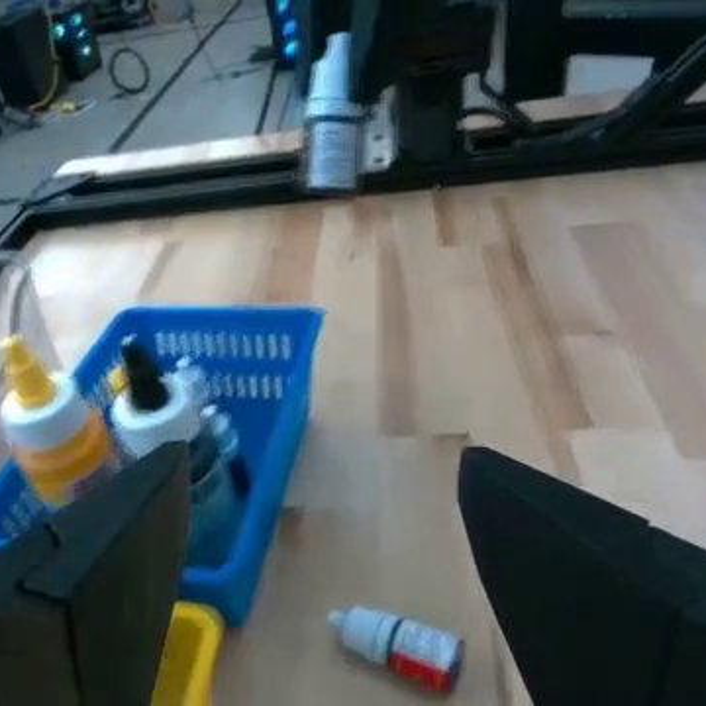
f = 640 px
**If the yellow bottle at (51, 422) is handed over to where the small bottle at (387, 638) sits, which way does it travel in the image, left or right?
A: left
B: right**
B

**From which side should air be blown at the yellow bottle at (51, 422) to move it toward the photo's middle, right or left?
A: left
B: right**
A

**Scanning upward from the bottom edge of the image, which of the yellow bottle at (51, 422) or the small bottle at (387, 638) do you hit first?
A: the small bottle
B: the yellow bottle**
A

